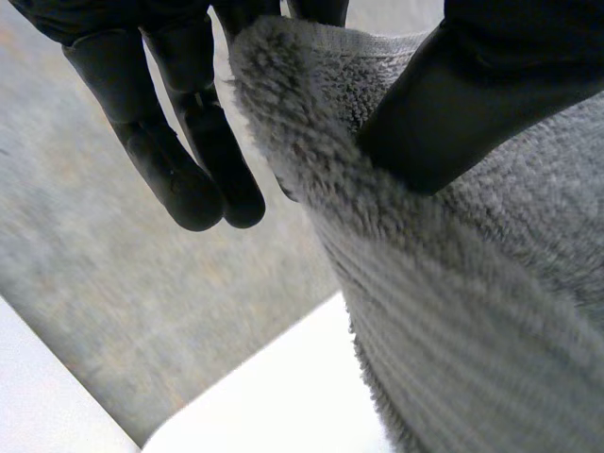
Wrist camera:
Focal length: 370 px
Estimate the camera's range to point (124, 321).
A) 57.5 cm
B) 27.2 cm
C) 12.8 cm
A
depth of point (210, 392)
A) 28.3 cm
B) 60.1 cm
B
Which is at a greater distance from the camera, point (34, 391) or point (207, 313)?
A) point (207, 313)
B) point (34, 391)
A
From the camera, how far is point (78, 125)?
A) 17.1 cm
B) 53.3 cm
C) 9.7 cm
D) 30.2 cm
B
Distance, point (207, 313) to point (322, 318)?
A) 9.0 cm
B) 4.3 cm
C) 2.0 cm
D) 18.8 cm
D
What distance is point (322, 318) from the camera at?
A) 60.1 cm
B) 37.6 cm
A
Using depth, how far is point (78, 125) from point (210, 392)?
A) 45.7 cm
B) 23.7 cm
C) 171.0 cm
D) 88.4 cm
A
Find the depth of point (163, 384).
A) 28.3 cm
B) 41.1 cm
C) 59.8 cm
C
